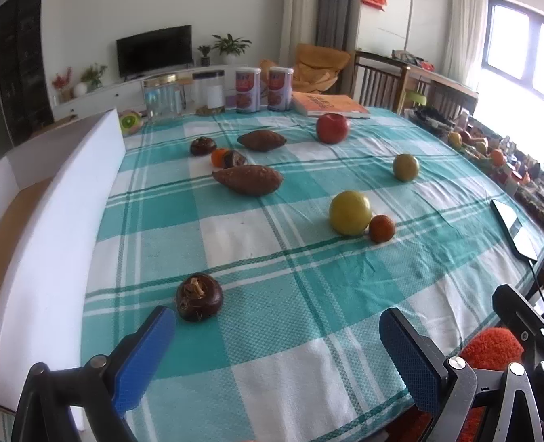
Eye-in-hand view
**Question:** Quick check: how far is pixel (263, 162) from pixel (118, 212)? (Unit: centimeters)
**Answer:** They're about 23.6 cm apart.

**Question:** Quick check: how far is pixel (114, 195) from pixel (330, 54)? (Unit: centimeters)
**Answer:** They're about 242.6 cm apart.

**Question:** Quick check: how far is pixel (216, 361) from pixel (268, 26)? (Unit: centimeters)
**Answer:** They're about 322.8 cm apart.

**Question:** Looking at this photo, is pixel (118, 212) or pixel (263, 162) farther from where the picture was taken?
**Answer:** That's pixel (263, 162).

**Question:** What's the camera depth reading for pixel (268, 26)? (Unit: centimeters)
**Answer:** 229.5 cm.

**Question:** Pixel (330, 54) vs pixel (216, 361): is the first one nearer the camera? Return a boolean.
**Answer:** False

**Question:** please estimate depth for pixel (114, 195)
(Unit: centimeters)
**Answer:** Pixel (114, 195) sits about 32.5 cm away.

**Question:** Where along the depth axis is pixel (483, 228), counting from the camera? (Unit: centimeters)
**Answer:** It's 30.9 cm away.

